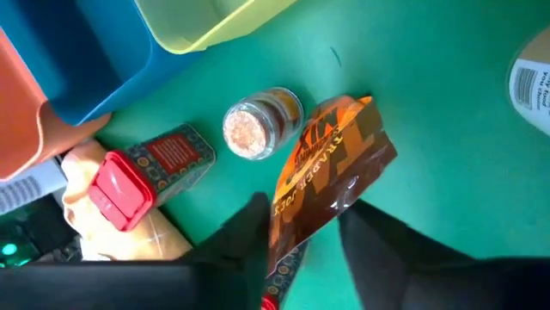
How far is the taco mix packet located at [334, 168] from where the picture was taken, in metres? 0.082
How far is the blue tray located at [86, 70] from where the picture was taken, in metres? 0.251
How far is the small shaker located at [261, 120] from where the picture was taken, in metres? 0.170
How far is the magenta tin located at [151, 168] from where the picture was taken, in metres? 0.203
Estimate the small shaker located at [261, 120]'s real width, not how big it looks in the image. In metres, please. 0.039
